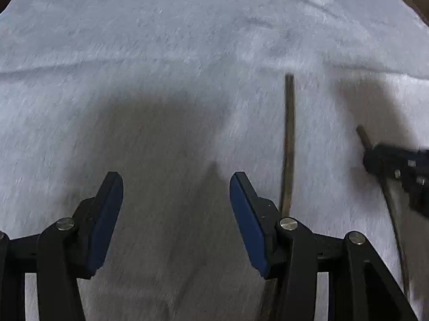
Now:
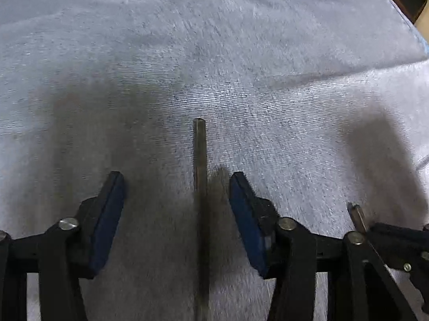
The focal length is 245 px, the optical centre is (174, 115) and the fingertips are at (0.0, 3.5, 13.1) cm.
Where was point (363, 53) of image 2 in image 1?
[401, 62]
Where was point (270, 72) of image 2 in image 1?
[334, 58]
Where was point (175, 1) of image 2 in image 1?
[272, 0]
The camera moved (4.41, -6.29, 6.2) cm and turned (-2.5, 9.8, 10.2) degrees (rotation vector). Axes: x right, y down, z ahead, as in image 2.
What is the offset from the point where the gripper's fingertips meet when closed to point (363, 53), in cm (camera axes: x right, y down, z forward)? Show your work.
In image 1: (401, 62)
Lens distortion: too large to triangulate
Estimated depth ~ 19.6 cm
Right of the camera ~ 20.2 cm
Down from the camera ~ -6.6 cm
From the fingertips = (right, down, depth) - fingertips = (20.2, -6.6, 19.6) - (0.0, 3.5, 13.1) = (20.2, -10.1, 6.5) cm
Between the fingers? no
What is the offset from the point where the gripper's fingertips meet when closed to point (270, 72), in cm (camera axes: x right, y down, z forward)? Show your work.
In image 1: (334, 58)
Lens distortion: too large to triangulate
Estimated depth ~ 17.0 cm
Right of the camera ~ 7.2 cm
Down from the camera ~ -3.2 cm
From the fingertips = (right, down, depth) - fingertips = (7.2, -3.2, 17.0) - (0.0, 3.5, 13.1) = (7.2, -6.7, 3.9) cm
Between the fingers? no
